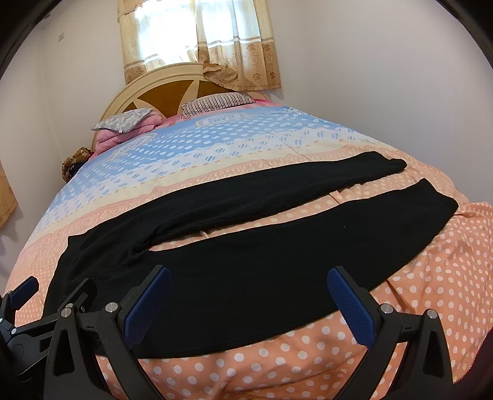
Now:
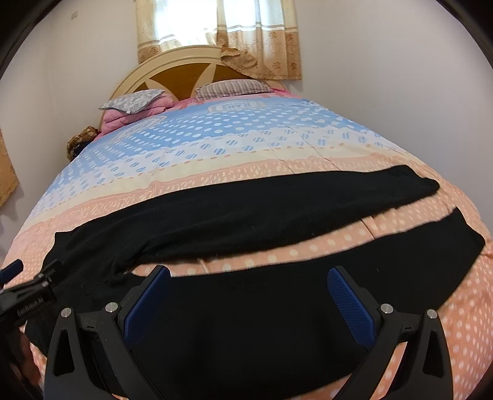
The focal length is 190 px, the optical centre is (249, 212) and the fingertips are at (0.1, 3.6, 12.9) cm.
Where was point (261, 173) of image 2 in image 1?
[246, 170]
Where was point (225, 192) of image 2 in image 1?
[218, 186]
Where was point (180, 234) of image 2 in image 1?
[186, 216]
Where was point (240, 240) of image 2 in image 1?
[232, 215]
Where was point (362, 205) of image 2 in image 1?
[328, 183]
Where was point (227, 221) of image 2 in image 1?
[221, 204]
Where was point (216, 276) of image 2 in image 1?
[217, 240]
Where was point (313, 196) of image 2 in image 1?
[288, 182]
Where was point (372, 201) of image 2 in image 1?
[339, 179]
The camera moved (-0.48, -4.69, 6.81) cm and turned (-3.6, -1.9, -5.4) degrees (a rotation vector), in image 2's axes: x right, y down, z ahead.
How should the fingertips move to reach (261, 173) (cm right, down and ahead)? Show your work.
Same point in image 1: (246, 170)
Lens distortion: too large to triangulate
Depth ≈ 35.0 cm
Right of the camera = (x − centre x) × depth / focal length = (261 − 249) × 35.0 / 190 = 2.2 cm
Down from the camera = (y − centre y) × depth / focal length = (173 − 212) × 35.0 / 190 = -7.2 cm
Offset = (right, down, depth) − fingertips = (2.2, -7.2, 35.0) − (0.1, 3.6, 12.9) = (2.1, -10.8, 22.1) cm
Is that point where the fingertips would close? no
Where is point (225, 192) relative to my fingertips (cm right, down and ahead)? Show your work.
Same point in image 1: (218, 186)
Lens distortion: small
Without the rotation = (218, 186) rotated by (3.6, 1.9, 5.4) degrees = (227, 171)
Parallax in y = 171 − 192 = -21 px
Pixels from centre = 171 − 212 = -41 px
Depth = (focal length × move down − pixels from centre × move ahead) / parallax = (190 × (-4.69) − (-41) × 6.81) / (-21) = (-891.1 − (-279.21)) / (-21) = -611.89 / (-21) = 29.1 cm
Right of the camera = (x − centre x) × depth / focal length = (225 − 249) × 29.1 / 190 = -3.7 cm
Down from the camera = (y − centre y) × depth / focal length = (192 − 212) × 29.1 / 190 = -3.1 cm
Offset = (right, down, depth) − fingertips = (-3.7, -3.1, 29.1) − (0.1, 3.6, 12.9) = (-3.8, -6.7, 16.2) cm
Is that point where the fingertips would close? no
